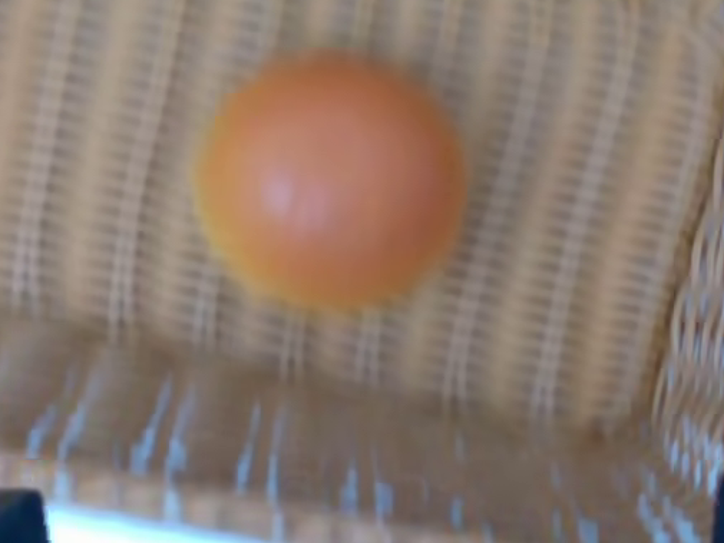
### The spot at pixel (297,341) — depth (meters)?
About 0.239 m

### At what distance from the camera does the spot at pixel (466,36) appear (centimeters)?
About 23.8 cm

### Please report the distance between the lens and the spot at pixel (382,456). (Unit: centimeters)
About 21.2 cm

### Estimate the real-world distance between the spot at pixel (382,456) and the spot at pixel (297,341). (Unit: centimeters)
About 4.4 cm

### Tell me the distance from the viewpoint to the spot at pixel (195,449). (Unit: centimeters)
About 19.8 cm

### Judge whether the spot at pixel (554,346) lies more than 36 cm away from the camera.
No

